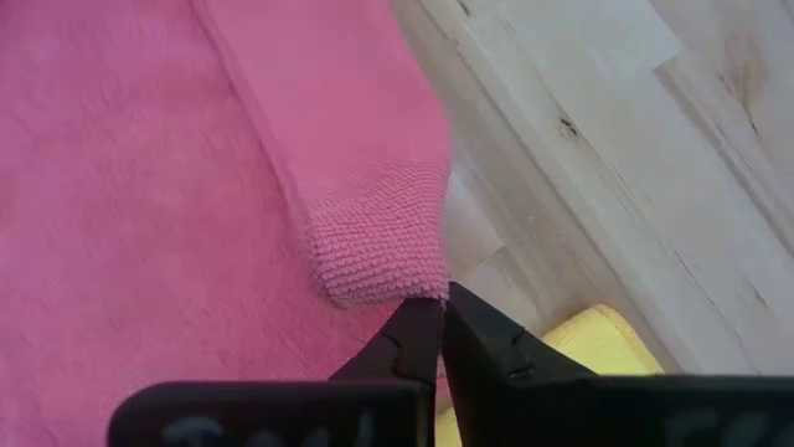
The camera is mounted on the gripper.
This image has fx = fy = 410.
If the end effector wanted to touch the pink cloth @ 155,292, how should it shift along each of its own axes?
The gripper should go 0.107 m to the left, 0.024 m down and 0.043 m forward.

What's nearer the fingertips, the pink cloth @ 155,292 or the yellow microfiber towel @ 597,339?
Looks like the yellow microfiber towel.

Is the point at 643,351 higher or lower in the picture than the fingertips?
The point at 643,351 is lower in the picture.

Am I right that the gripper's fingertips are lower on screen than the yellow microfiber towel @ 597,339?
No.

